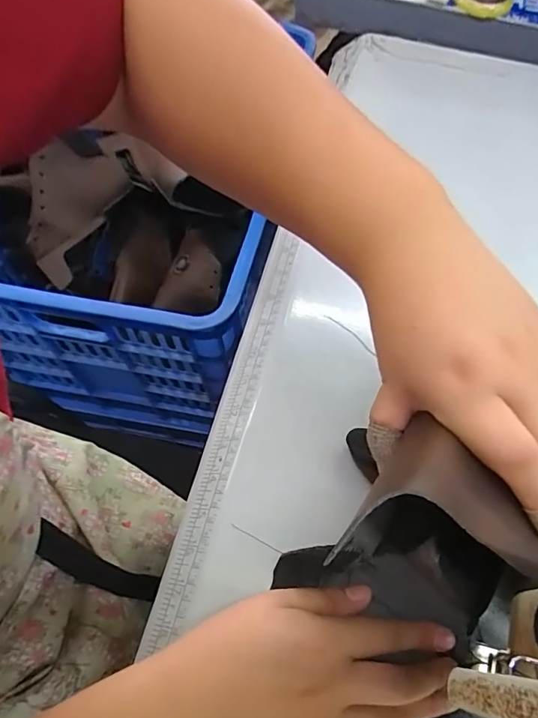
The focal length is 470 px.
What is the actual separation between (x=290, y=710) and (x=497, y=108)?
0.598 m

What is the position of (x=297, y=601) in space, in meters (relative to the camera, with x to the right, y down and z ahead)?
(0.017, 0.137, 0.238)

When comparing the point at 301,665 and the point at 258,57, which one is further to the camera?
the point at 258,57

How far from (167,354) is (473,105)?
0.445 meters

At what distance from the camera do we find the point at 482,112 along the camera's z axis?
54.9cm

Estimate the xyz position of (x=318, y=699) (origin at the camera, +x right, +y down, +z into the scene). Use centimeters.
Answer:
(2.5, 17.1, 20.3)

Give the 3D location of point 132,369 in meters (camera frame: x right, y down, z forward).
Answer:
(-0.175, 0.031, 0.682)

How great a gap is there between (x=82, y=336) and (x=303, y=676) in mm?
531

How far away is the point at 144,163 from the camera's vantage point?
0.689 meters

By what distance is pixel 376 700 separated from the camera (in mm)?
203

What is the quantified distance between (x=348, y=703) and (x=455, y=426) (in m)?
0.150

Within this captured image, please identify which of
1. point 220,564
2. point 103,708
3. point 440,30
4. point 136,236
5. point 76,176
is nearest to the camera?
point 103,708

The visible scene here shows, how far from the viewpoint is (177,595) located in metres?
0.283

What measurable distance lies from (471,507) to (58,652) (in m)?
0.377

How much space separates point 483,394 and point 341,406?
0.562ft

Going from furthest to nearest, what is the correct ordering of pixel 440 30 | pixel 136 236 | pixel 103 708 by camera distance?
pixel 136 236 > pixel 440 30 > pixel 103 708

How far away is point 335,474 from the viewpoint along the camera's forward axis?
0.309 m

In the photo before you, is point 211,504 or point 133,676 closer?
point 133,676

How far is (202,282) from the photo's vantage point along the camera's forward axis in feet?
2.313

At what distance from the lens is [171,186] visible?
0.665 metres

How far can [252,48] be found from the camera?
0.849 feet

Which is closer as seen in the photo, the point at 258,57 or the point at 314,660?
the point at 314,660

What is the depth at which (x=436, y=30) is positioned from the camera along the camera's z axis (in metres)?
0.552
